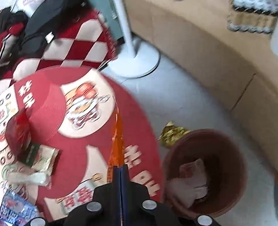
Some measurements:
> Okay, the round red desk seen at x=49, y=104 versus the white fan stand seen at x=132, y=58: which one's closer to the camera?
the round red desk
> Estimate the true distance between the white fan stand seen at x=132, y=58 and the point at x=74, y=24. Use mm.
387mm
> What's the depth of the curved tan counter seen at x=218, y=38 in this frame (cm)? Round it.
43cm
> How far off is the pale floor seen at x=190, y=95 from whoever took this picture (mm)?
863mm
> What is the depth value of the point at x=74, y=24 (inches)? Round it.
29in
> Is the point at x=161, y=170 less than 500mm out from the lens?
yes
